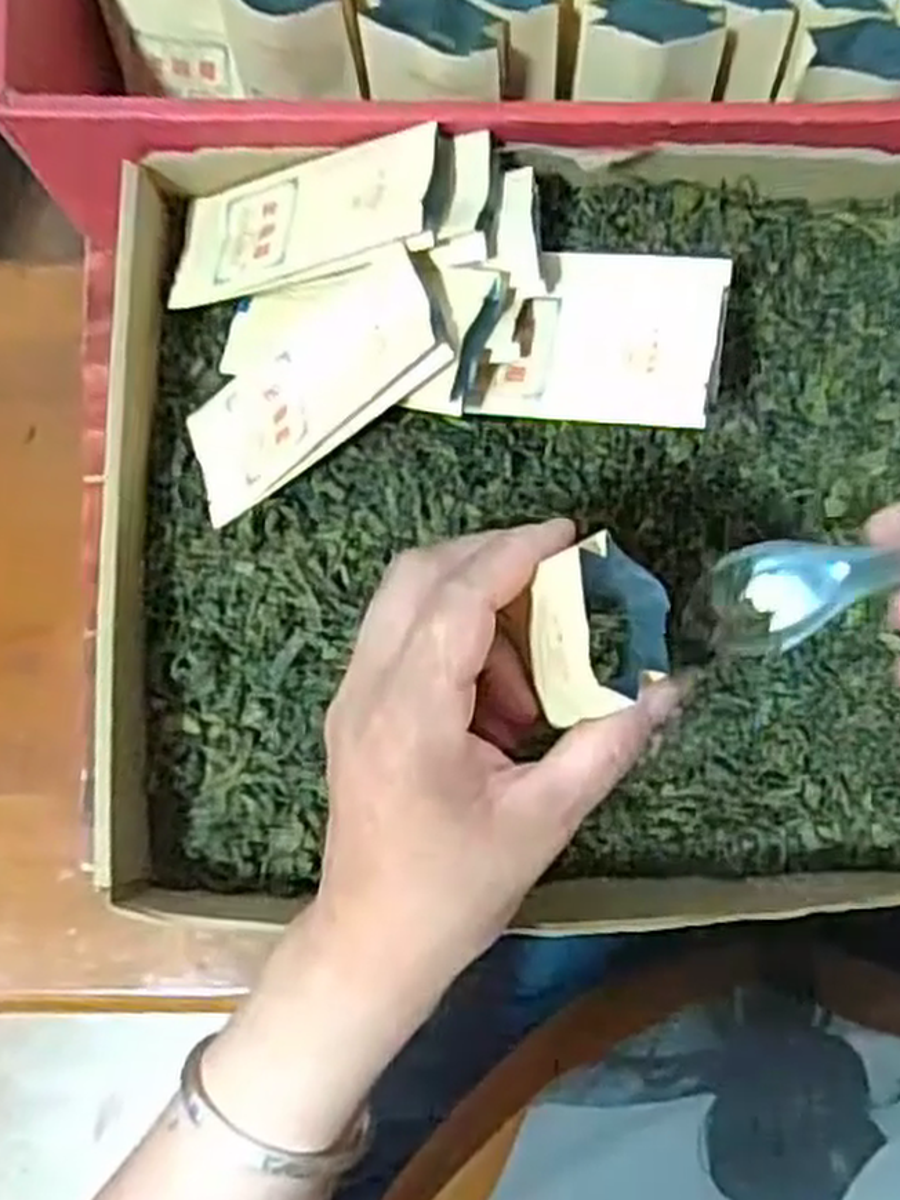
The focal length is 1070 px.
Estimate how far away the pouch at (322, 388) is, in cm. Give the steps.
Edges: (200, 470), (443, 289)
Real span ≈ 10.6 cm
Span in the image = sqrt((443 - 200)^2 + (470 - 289)^2) = 303 px
Distance = focal length * real span / span in the image = 1070 * 10.6 / 303 = 37.4 cm
